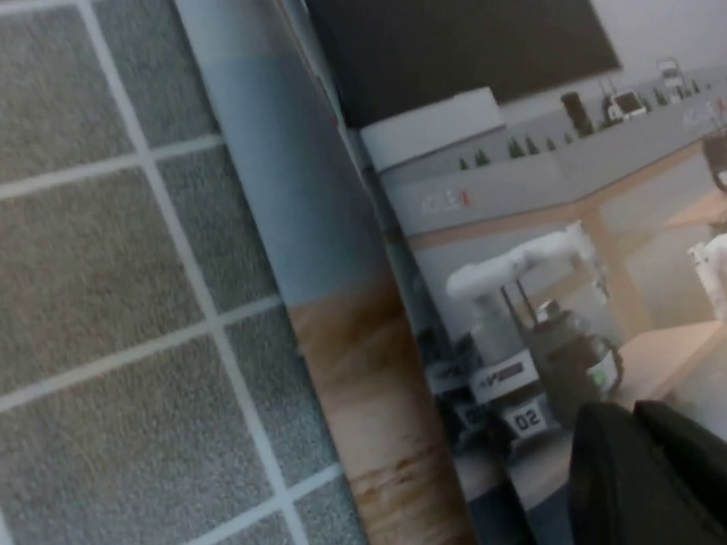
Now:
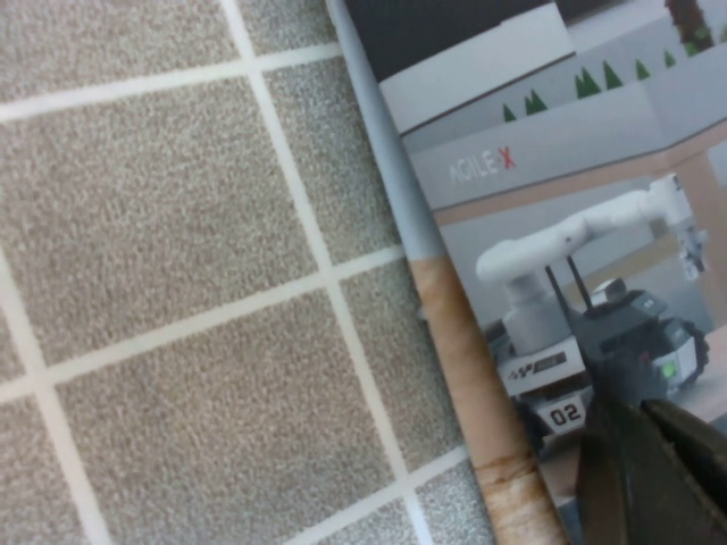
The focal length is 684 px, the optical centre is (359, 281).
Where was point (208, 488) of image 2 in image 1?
[102, 507]
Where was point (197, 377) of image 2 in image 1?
[92, 414]
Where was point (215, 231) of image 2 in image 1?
[111, 291]
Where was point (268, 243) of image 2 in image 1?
[159, 299]
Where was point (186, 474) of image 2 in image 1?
[82, 495]
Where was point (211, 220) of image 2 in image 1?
[108, 283]
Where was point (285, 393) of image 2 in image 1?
[173, 424]
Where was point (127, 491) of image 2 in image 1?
[32, 511]
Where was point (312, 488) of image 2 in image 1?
[198, 505]
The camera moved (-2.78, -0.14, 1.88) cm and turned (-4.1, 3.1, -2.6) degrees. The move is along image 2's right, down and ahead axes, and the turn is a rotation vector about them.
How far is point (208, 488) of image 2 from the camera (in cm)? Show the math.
Same point in image 1: (102, 507)
Lens distortion: small
With the camera's turn undone = (102, 507) rotated by (4.1, -3.1, 2.6) degrees = (56, 446)
Disparity in x = 56 - 208 = -152 px
Pixels from centre = 56 - 359 = -303 px
Depth = (focal length * move right - pixels from centre * move ahead) / disparity = (684 * (-2.78) - (-303) * 1.88) / (-152) = (-1901.52 - (-569.64)) / (-152) = -1331.88 / (-152) = 8.8 cm
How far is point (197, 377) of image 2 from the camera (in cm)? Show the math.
Same point in image 1: (92, 414)
Lens distortion: small
With the camera's turn undone = (92, 414) rotated by (4.1, -3.1, 2.6) degrees = (47, 353)
Disparity in x = 47 - 197 = -150 px
Pixels from centre = 47 - 359 = -312 px
Depth = (focal length * move right - pixels from centre * move ahead) / disparity = (684 * (-2.78) - (-312) * 1.88) / (-150) = (-1901.52 - (-586.56)) / (-150) = -1314.96 / (-150) = 8.8 cm
